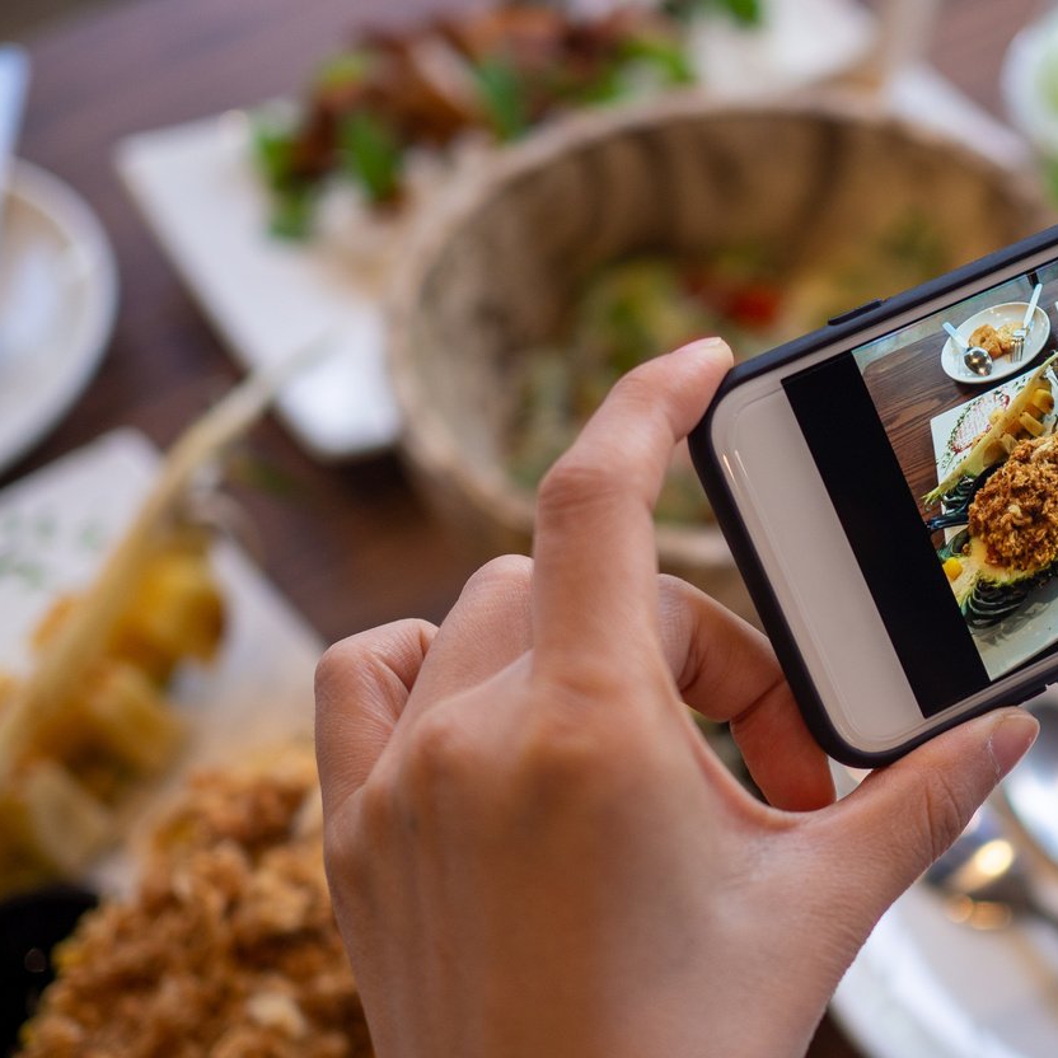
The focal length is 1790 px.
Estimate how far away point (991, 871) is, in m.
0.433
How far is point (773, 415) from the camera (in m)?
0.338
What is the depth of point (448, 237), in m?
0.523
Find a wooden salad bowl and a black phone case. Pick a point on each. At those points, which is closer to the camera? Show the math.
Wooden salad bowl: at (642, 209), depth ~ 59.6 cm
Black phone case: at (918, 300), depth ~ 34.6 cm
Compare the depths: 34.6 < 59.6
Closer: black phone case
